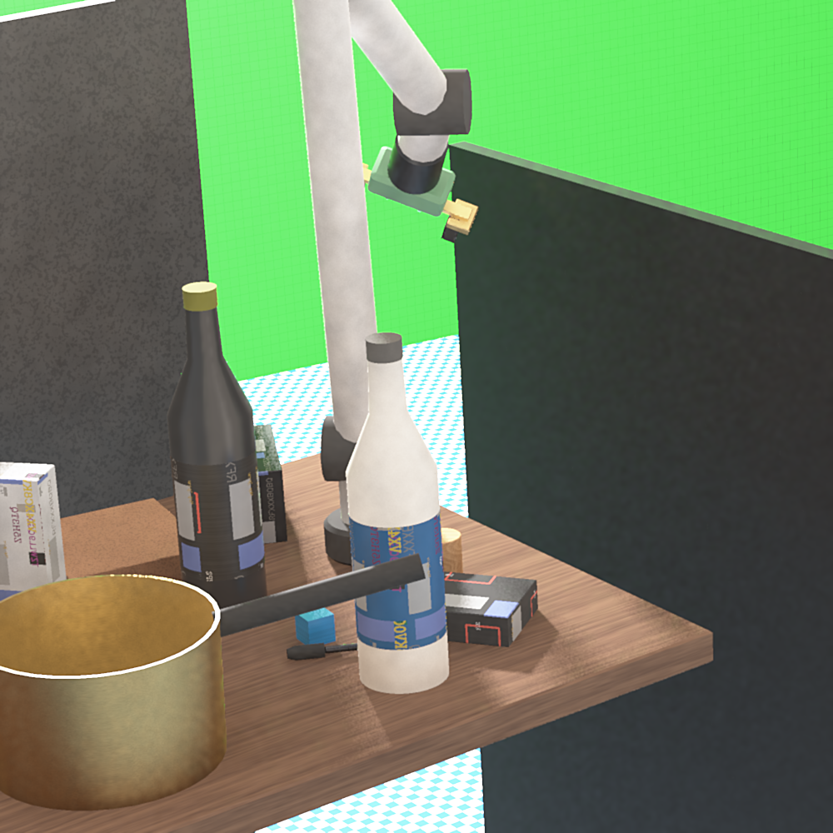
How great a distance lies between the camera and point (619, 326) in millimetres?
2775

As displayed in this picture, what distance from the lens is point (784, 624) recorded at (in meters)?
2.675

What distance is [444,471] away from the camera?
520.6 cm

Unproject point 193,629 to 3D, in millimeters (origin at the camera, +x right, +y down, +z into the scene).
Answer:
(-183, 174, 2336)

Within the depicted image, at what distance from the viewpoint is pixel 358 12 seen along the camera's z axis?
97.64 inches

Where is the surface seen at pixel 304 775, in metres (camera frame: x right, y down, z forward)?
(-0.089, 0.283, 2.250)

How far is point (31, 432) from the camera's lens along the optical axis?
9.815ft

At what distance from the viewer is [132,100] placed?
116.60 inches

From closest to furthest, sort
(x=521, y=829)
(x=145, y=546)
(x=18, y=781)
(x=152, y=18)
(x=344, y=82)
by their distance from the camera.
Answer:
1. (x=18, y=781)
2. (x=344, y=82)
3. (x=145, y=546)
4. (x=152, y=18)
5. (x=521, y=829)

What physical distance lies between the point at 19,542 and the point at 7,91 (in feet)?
2.170

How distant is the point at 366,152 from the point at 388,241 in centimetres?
19.6

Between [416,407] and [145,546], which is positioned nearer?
[145,546]

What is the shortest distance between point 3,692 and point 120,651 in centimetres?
19.0

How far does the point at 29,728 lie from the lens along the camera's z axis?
2199mm

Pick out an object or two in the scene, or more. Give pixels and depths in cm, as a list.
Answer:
- cube [316, 627]: 247.4 cm
- bottle [215, 465]: 248.8 cm

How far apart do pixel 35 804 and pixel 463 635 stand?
43.1 centimetres

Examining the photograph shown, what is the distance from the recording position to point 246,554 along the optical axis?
2.527m

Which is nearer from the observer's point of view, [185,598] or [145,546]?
[185,598]
